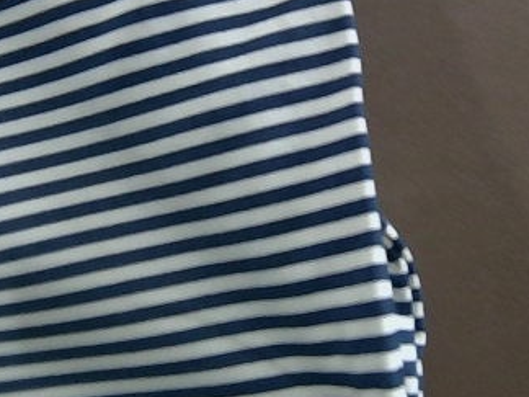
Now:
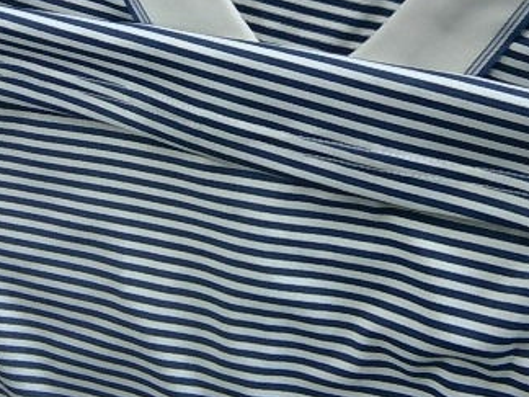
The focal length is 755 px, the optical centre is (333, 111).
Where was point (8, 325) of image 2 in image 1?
out of view
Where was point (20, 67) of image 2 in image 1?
out of view
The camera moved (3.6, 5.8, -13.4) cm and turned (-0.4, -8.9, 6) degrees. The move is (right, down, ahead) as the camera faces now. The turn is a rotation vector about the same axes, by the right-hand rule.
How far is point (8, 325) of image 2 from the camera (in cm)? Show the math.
In image 1: out of view, so can't triangulate
Estimated depth ~ 34.5 cm
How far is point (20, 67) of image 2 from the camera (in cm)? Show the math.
In image 1: out of view, so can't triangulate
Estimated depth ~ 33.3 cm
